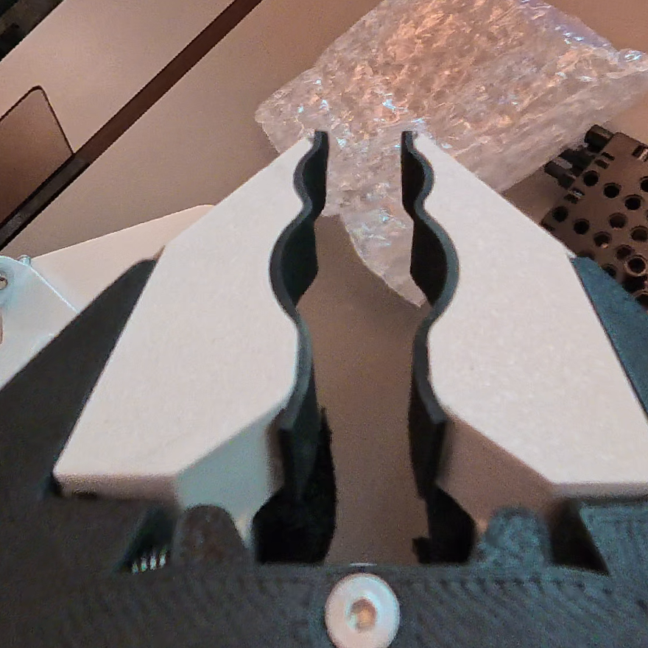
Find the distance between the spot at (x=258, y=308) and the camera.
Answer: Roughly 8.7 cm.
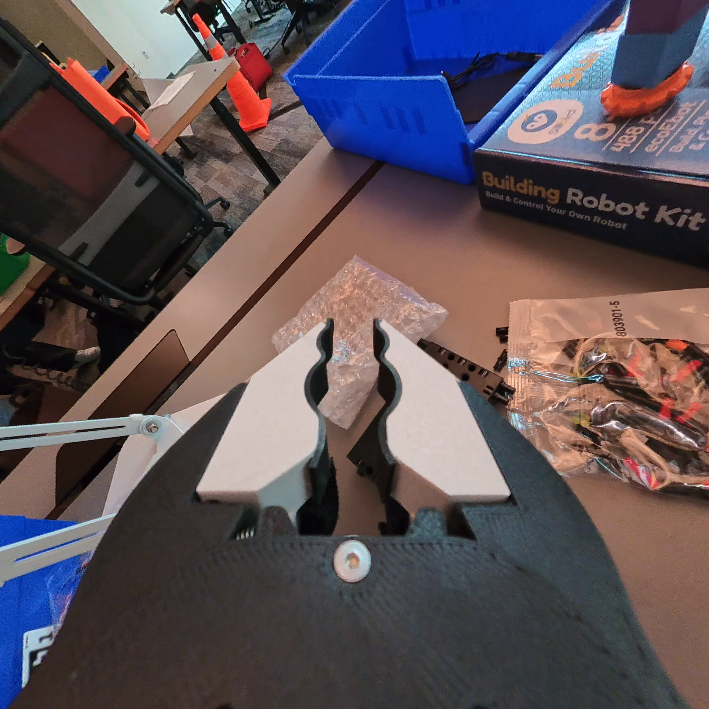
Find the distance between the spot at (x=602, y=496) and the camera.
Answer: Roughly 16.3 cm.
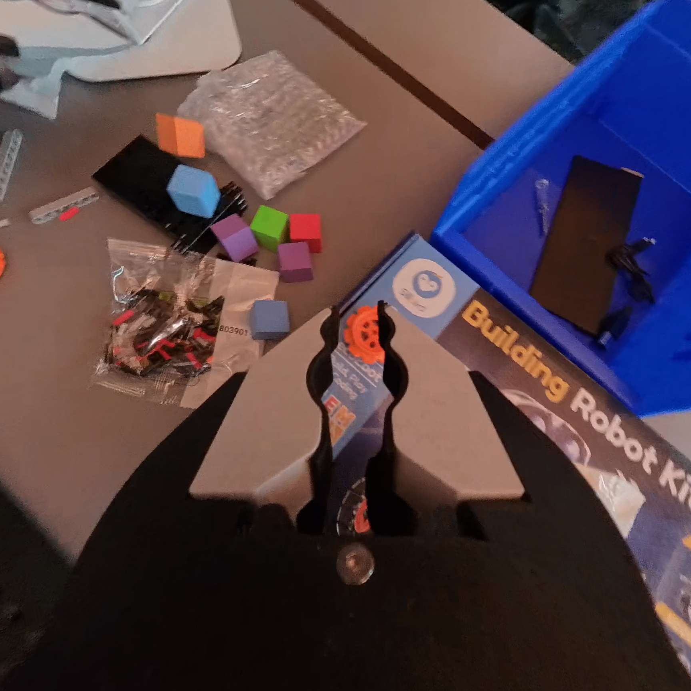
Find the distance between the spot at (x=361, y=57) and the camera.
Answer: Roughly 35.0 cm.
